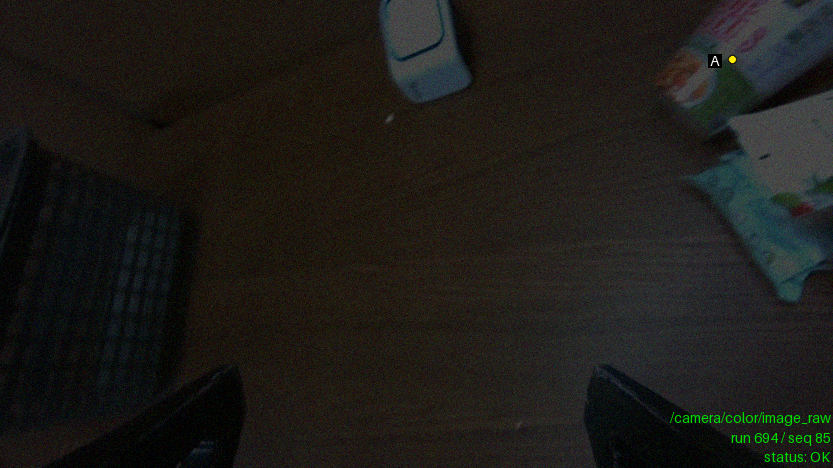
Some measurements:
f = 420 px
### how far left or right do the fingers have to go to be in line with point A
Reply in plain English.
The lateral shift required before the jaws line up with point A is 23.7 centimeters right.

